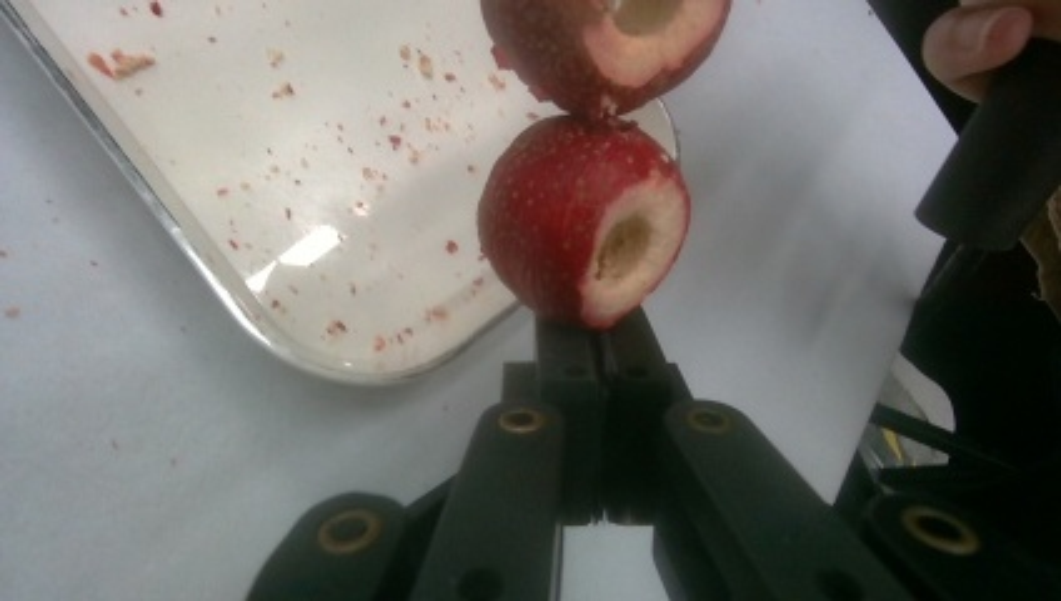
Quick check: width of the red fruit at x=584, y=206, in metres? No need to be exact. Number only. 0.03
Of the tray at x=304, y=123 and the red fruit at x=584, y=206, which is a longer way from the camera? tray
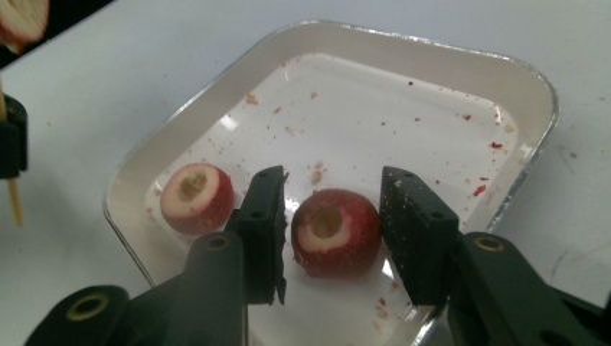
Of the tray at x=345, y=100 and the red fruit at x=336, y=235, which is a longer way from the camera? tray
